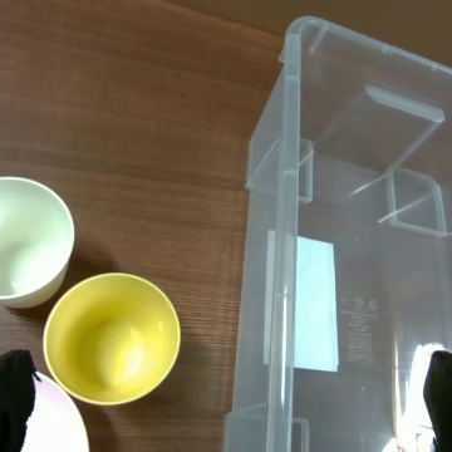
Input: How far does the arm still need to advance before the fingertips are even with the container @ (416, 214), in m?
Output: 0.346 meters.
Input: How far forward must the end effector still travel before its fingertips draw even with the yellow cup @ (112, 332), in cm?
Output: 17.0 centimeters.
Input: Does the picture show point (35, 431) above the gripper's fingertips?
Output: No.
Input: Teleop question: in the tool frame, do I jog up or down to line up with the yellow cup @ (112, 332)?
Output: Down.
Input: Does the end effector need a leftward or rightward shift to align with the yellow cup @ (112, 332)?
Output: Left.
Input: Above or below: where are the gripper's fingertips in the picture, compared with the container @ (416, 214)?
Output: Below.
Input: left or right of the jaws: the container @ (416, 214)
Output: Right.
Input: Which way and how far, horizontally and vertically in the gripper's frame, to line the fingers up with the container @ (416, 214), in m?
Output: Right 0.205 meters, down 0.116 meters.
